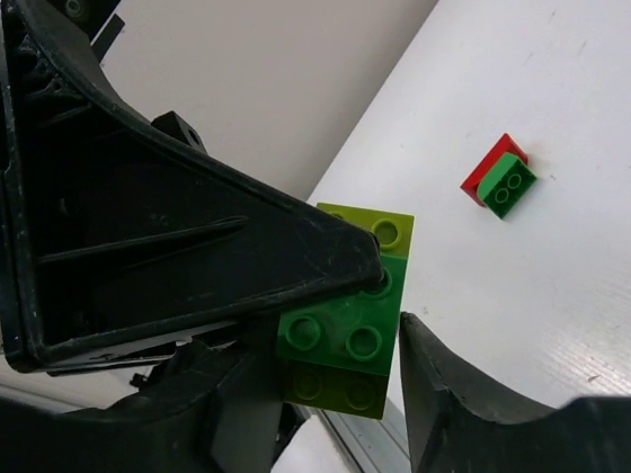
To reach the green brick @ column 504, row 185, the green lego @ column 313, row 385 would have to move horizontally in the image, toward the right.
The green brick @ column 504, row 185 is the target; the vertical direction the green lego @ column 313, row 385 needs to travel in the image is up.
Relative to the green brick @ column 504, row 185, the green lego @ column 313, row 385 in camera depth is closer.
